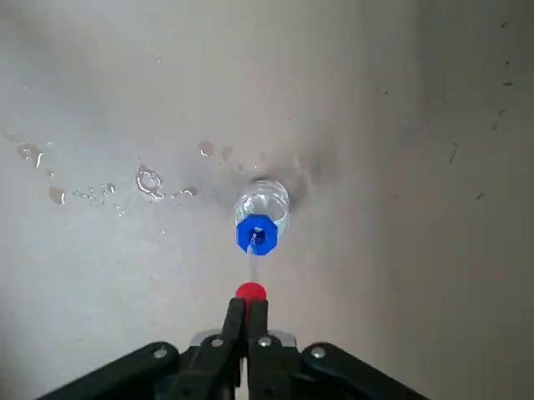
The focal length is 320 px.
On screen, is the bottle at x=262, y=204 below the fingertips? no
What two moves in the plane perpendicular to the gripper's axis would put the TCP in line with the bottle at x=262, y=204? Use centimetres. right: 0.3; up: 3.5
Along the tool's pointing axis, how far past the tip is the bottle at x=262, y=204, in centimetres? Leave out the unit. 14.9
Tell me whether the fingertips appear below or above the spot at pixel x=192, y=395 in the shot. above
